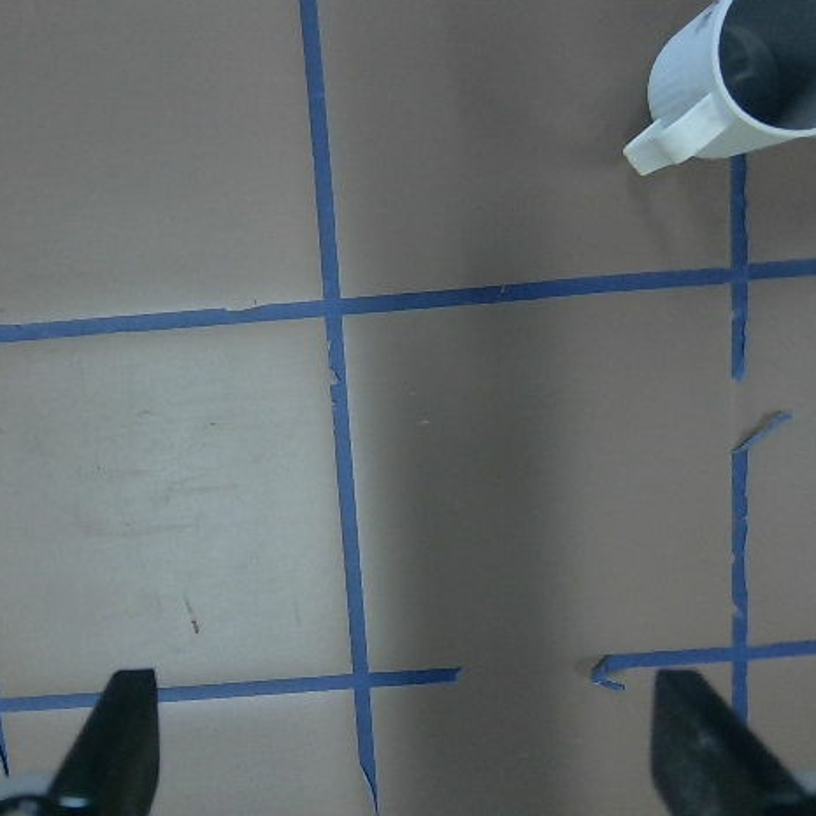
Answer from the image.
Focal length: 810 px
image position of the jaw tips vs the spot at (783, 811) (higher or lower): Higher.
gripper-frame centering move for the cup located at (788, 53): Right: 23.3 centimetres, up: 21.3 centimetres.
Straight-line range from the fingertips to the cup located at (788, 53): 44.3 centimetres.
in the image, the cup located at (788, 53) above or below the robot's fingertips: Above.
